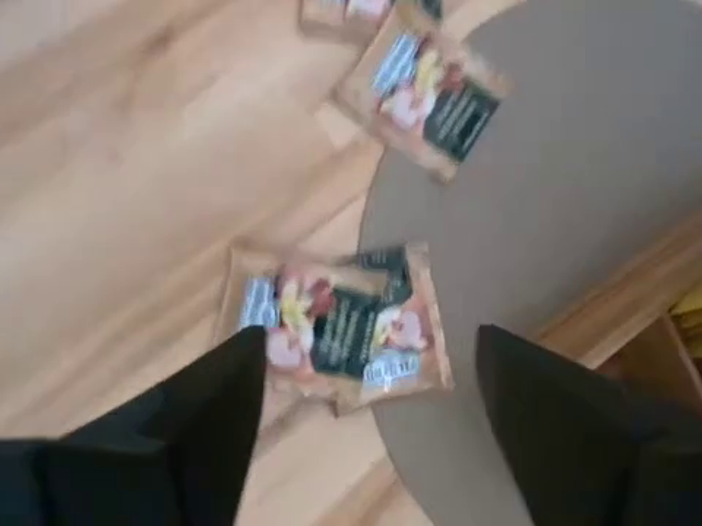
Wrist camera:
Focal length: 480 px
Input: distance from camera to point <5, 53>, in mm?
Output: 196 millimeters
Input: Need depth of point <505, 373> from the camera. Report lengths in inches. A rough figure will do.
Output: 4 inches
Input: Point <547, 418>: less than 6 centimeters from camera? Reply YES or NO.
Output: NO
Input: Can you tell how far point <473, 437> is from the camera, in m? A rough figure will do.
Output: 0.26 meters
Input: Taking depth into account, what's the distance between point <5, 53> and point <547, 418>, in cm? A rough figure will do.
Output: 24 centimeters
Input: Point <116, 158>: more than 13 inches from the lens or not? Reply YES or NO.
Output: NO
